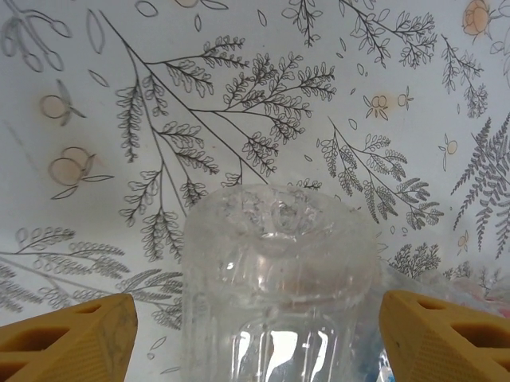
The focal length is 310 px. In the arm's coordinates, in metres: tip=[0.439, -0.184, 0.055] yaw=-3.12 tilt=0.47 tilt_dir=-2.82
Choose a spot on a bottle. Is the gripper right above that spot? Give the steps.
Bottle: at (256, 274)
Spot straight below the gripper: (220, 258)
Offset right in the picture ~ 0.012 m
Offset up in the picture ~ -0.006 m
Picture right, in the arm's axes = (cos(yaw), sin(yaw)) = (cos(-3.12), sin(-3.12)) = (-1.000, -0.022)
Picture up, in the arm's axes = (-sin(yaw), cos(yaw)) = (0.022, -1.000)
Move = offset right * picture right + offset up * picture up = 0.012 * (-1.000, -0.022) + (-0.006) * (0.022, -1.000) = (-0.012, 0.006) m
Target = tip + move = (0.439, -0.184) + (-0.012, 0.006) = (0.427, -0.178) m
Distance to move = sqrt((-0.012)**2 + 0.006**2) = 0.013 m
Lined up (within 0.02 m)? 0.013 < 0.02, so yes
